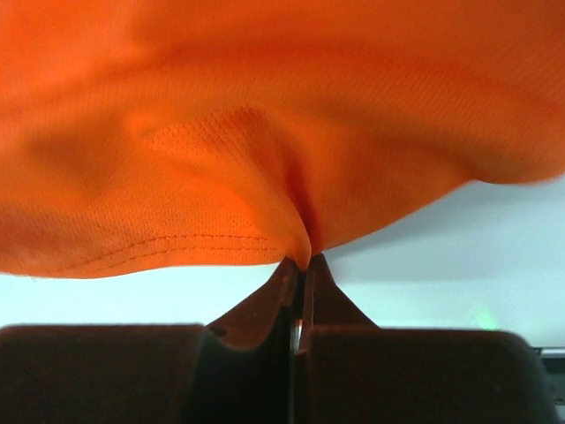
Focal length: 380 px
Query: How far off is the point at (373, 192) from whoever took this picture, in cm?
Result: Around 12.5 cm.
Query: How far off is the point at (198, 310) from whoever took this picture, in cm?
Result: Around 18.7 cm.
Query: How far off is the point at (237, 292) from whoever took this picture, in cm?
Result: Around 17.5 cm.
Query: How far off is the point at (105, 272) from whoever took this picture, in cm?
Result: Around 15.8 cm.
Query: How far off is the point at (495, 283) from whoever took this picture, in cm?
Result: Around 16.2 cm.
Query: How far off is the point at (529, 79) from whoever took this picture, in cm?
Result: Around 10.0 cm.
